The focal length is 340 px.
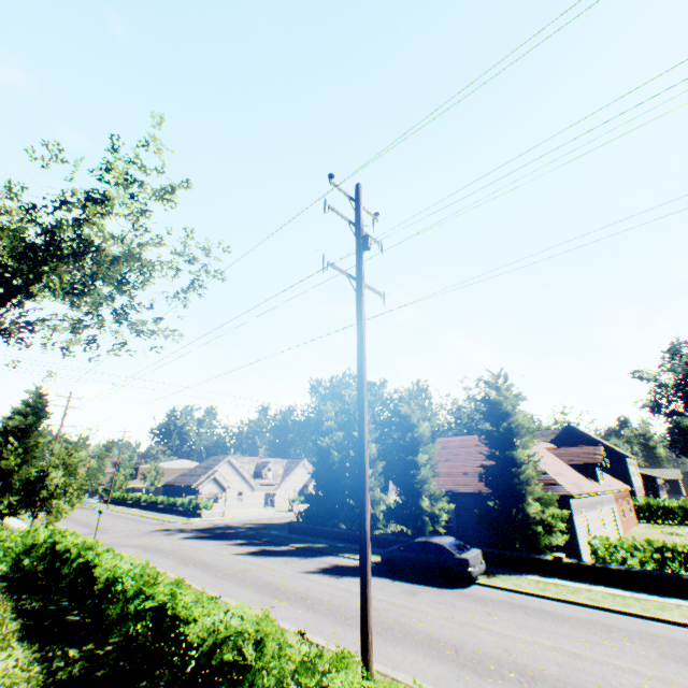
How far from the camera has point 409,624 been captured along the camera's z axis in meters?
10.9

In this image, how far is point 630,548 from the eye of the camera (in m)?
15.0

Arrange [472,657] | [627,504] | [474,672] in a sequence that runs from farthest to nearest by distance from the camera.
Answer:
1. [627,504]
2. [472,657]
3. [474,672]

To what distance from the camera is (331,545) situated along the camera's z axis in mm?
23094

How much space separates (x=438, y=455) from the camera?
28906 mm

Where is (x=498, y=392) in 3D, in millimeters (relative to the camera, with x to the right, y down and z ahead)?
(9634, 3055, 21484)

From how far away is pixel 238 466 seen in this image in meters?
54.0

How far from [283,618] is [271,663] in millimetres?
7651

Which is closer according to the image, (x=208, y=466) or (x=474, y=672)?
(x=474, y=672)

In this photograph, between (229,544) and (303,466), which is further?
(303,466)

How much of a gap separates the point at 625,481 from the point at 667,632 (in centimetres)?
3995

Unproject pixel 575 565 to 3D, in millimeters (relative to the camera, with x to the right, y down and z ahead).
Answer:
(10486, 10048, 15570)

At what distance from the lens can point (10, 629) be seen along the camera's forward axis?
10344 mm

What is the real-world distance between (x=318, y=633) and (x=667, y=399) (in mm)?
82331

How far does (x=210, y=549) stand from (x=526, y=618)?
61.2 feet

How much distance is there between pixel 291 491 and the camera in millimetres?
59969

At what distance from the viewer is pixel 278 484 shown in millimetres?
58281

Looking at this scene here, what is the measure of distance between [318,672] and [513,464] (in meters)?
18.0

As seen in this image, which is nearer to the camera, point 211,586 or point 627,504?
point 211,586

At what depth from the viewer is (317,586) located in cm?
1466

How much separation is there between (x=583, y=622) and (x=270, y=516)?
36613 millimetres

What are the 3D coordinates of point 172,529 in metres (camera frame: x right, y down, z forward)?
(-15.40, 16.66, 30.91)

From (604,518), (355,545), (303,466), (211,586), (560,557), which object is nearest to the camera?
(211,586)
